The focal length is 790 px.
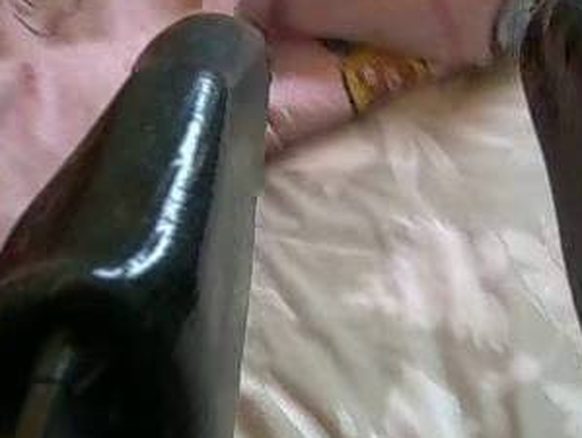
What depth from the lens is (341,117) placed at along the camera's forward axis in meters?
0.540

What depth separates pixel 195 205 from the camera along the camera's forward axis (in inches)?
2.71

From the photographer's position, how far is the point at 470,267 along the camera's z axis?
1.542 feet

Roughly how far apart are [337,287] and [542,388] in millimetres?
129

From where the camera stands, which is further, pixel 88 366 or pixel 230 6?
pixel 230 6

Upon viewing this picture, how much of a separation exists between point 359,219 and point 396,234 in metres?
0.026

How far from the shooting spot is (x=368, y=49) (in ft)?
1.836

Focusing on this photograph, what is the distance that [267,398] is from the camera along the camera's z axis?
0.425 meters

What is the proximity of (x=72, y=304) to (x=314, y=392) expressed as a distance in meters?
0.368

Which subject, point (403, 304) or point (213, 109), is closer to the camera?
point (213, 109)

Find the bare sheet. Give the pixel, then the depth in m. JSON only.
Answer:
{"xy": [409, 285], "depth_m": 0.464}

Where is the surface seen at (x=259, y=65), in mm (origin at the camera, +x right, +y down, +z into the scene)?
(-4, -18, 89)

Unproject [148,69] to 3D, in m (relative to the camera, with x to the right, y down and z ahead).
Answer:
(-0.014, -0.015, 0.078)

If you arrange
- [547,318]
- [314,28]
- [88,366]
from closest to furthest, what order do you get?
[88,366]
[547,318]
[314,28]

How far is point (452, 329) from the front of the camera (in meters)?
0.444

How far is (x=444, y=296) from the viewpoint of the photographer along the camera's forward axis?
1.501 ft

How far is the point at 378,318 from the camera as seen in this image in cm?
45.1

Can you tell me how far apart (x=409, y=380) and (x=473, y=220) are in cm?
12.0
